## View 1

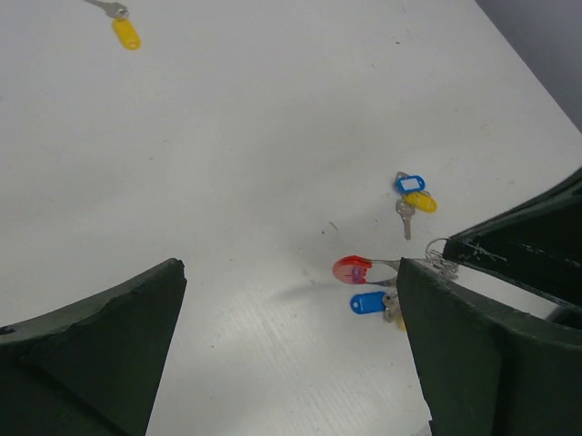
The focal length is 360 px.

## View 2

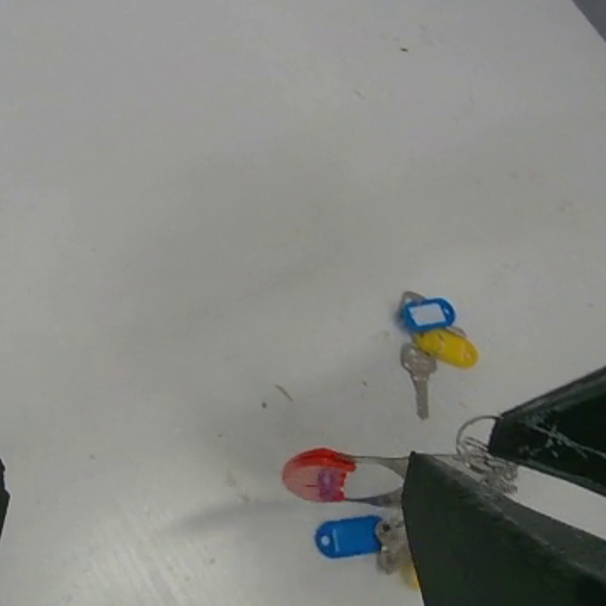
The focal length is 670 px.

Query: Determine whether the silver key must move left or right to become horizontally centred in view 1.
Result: left
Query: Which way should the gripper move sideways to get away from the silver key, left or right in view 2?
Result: left
